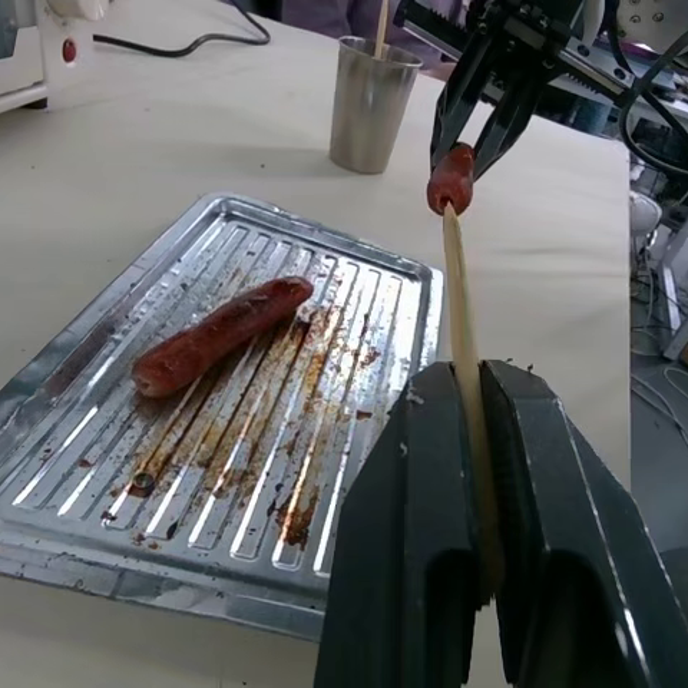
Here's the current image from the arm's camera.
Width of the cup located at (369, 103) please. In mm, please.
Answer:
53 millimetres
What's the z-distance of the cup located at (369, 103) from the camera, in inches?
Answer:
16.4 inches
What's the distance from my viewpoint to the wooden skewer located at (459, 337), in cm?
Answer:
10.4 centimetres
